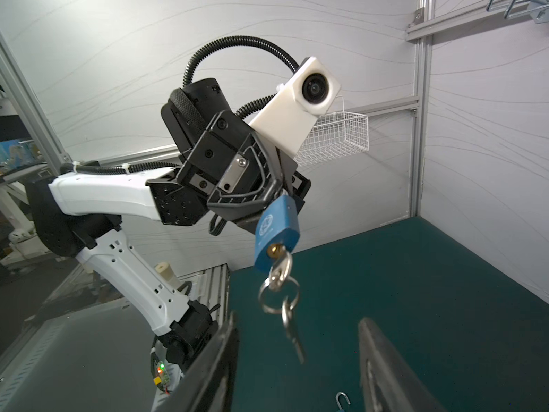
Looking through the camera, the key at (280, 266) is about 9.6 centimeters away.
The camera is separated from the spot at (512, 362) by 39.5 centimeters.
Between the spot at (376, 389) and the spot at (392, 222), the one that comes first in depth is the spot at (376, 389).
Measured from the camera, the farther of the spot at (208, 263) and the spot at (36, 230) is the spot at (208, 263).
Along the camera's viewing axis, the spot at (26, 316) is 83.1 centimeters out.
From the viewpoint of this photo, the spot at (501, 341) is 42.7 centimeters away.
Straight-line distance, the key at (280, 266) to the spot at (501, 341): 60.4 centimeters.
